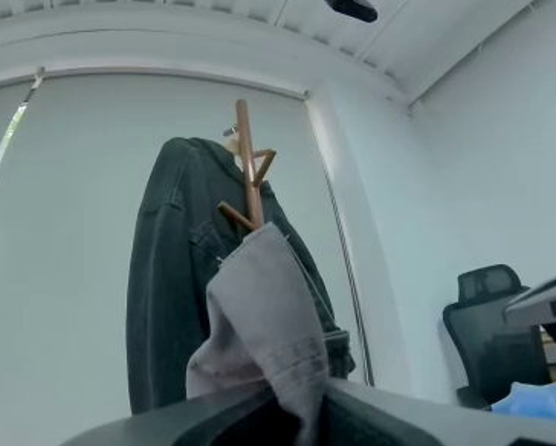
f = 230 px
Would you say the black jacket at <177, 280> sits under 18 centimetres away from the camera? True or false? If something is missing from the image, reply n/a.
False.
Estimate the camera's range to the coat stand. If something is missing from the image, reply n/a.
57.5 centimetres.
Depth reading at pixel <361, 145>?
133.7 centimetres.
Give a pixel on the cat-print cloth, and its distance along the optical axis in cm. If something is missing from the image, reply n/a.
n/a
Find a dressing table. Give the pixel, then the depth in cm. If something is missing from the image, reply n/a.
n/a
